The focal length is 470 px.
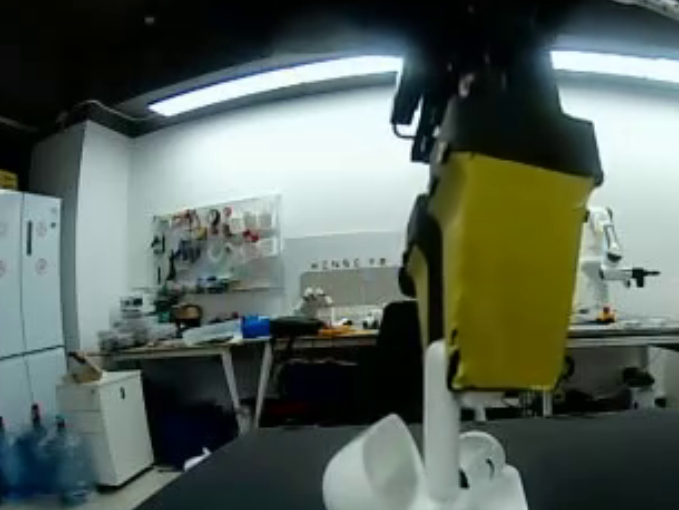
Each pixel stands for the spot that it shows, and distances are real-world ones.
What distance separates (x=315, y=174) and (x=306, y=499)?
306.4cm

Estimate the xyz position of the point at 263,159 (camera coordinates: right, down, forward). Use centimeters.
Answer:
(-59.5, -72.8, 350.2)

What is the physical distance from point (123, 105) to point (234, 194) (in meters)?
1.341

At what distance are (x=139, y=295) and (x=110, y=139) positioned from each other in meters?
1.369

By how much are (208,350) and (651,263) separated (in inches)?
113.89

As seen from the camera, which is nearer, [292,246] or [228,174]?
[292,246]

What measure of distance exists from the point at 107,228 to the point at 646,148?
413.0 cm

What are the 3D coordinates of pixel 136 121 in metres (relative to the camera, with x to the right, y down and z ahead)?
(-1.873, -1.246, 3.854)

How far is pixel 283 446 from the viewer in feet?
1.952

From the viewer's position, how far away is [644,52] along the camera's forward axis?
2453 mm

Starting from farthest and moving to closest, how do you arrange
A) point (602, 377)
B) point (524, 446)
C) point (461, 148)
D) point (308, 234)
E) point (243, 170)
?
point (243, 170) → point (308, 234) → point (602, 377) → point (524, 446) → point (461, 148)

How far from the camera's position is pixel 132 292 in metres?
3.663

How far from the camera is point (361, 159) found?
129.37 inches

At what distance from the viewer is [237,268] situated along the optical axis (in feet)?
11.130

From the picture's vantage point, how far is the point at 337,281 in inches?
124.55

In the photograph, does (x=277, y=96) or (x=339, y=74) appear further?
(x=277, y=96)

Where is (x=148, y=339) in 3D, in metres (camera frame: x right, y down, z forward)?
(-1.372, 0.507, 3.089)

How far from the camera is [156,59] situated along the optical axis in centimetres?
328.5

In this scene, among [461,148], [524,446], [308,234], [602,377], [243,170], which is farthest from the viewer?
[243,170]

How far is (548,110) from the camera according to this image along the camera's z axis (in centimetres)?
7.5

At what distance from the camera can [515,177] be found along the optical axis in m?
0.071

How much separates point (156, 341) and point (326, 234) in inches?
54.16

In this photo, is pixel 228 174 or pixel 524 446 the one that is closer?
pixel 524 446
